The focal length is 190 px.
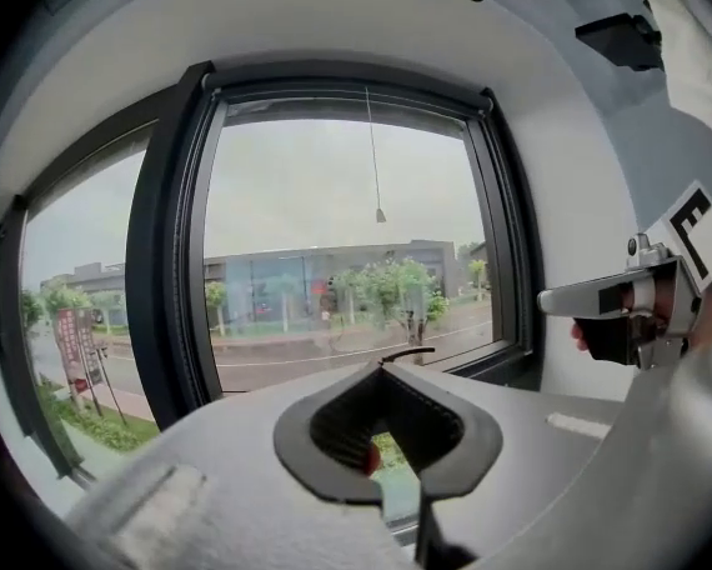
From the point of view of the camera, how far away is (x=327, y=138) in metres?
0.365

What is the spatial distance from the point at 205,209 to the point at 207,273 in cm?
13.6

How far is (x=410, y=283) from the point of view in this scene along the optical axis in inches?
15.96

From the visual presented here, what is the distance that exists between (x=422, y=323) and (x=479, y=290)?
0.184m

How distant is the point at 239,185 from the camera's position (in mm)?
345

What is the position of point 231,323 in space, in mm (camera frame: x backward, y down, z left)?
(-355, 80, 255)

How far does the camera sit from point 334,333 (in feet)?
1.263

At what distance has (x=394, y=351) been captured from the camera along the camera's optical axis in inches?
15.79

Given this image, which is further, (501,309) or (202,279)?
(501,309)

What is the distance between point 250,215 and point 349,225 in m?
0.208

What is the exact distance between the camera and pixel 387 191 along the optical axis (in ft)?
1.283

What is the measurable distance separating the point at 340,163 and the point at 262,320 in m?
0.374

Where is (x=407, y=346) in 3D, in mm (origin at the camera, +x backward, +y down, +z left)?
(-406, 141, -115)

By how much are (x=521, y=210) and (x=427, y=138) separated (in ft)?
1.070

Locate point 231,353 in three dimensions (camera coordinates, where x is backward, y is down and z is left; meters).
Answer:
(-0.356, 0.145, 0.262)

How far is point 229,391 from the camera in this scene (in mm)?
351

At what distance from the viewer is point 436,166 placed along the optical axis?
40.7 cm

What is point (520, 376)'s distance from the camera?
422 millimetres

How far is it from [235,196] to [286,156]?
0.461ft
